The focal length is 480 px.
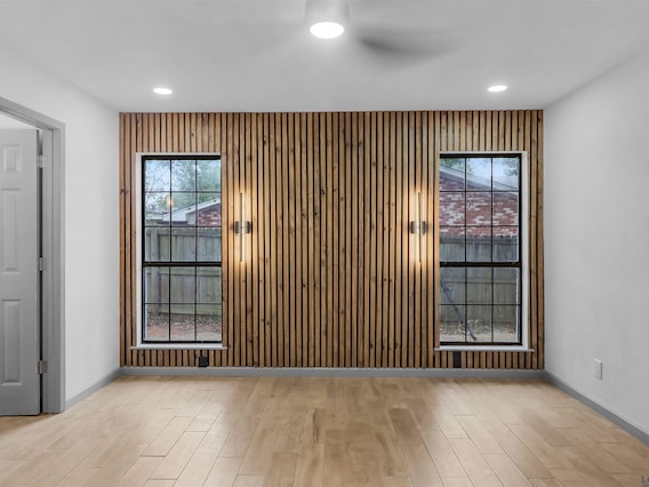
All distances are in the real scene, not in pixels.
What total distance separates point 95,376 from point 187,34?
3367mm

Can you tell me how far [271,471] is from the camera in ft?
9.93

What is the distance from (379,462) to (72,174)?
3556 mm

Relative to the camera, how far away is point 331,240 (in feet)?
17.4

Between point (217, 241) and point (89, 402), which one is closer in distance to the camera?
point (89, 402)

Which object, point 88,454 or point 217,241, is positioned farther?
point 217,241

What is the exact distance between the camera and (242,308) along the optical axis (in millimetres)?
5315

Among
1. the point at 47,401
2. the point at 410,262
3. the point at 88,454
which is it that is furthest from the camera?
the point at 410,262

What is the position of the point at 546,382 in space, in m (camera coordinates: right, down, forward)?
(2.33, 1.45, 5.06)

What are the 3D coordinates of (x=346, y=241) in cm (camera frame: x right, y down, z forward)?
(24, -2, 529)

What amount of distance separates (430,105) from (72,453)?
172 inches

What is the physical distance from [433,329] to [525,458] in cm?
210

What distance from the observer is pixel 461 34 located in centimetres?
329

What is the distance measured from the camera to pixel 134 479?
294 cm

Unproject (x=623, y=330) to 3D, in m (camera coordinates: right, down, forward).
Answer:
(2.35, 0.69, 3.79)

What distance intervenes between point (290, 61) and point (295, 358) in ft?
10.1

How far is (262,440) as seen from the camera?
3523 millimetres

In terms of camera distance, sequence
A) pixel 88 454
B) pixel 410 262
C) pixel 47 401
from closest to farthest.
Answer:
pixel 88 454, pixel 47 401, pixel 410 262

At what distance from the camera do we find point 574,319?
4565 millimetres

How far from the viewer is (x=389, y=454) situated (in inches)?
129

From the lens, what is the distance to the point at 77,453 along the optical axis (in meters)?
3.35

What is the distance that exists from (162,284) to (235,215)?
1170 millimetres
